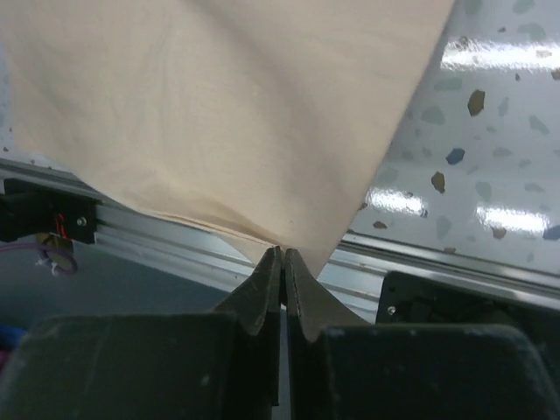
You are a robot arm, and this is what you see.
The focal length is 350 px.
Figure out whether the surface at (458, 97) or the surface at (186, 69) is nearer the camera.

the surface at (458, 97)

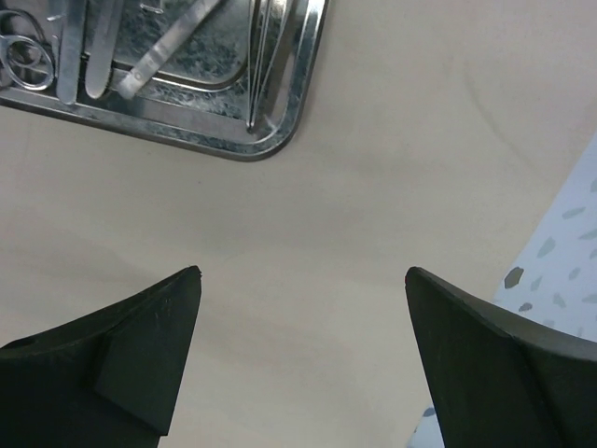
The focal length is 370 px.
Figure out whether the surface at (302, 97) or the surface at (112, 285) is nearer the camera.

the surface at (302, 97)

